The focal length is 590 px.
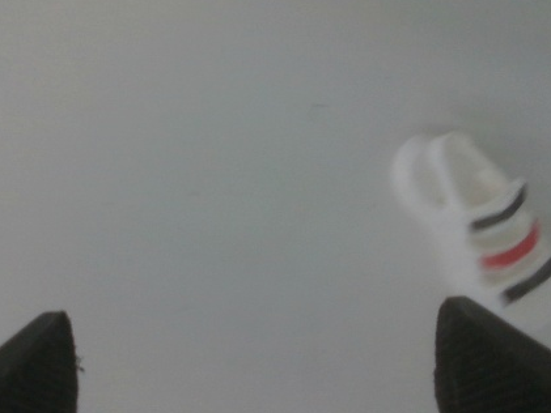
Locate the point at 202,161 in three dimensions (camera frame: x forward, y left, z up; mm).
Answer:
(373, 46, 29)

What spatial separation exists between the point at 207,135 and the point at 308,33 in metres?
0.102

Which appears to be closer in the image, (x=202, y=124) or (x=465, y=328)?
(x=465, y=328)

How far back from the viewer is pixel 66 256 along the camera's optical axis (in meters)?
0.350

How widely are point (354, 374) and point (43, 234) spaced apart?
0.660 ft

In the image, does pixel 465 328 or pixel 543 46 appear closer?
pixel 465 328

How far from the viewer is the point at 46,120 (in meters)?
0.374

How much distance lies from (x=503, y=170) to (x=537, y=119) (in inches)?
1.85

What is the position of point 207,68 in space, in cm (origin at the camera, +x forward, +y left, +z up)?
(39.2, 4.5, 9.2)

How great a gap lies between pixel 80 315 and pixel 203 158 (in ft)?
0.394

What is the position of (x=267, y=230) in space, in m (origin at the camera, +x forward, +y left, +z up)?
(0.364, 0.005, -0.015)

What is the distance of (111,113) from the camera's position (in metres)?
0.378

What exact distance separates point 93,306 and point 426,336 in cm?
19.5

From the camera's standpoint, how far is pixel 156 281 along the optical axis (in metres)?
0.350

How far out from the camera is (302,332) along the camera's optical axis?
348 millimetres

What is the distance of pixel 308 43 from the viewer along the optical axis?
0.403 m

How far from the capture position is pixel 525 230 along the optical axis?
0.337m

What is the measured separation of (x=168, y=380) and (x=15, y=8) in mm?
269

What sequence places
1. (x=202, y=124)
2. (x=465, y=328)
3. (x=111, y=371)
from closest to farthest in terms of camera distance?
(x=465, y=328) → (x=111, y=371) → (x=202, y=124)

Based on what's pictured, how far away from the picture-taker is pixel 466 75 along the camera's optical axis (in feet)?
1.326

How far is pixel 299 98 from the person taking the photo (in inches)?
15.37

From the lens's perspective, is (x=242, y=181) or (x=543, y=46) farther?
(x=543, y=46)

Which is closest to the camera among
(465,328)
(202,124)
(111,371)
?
(465,328)
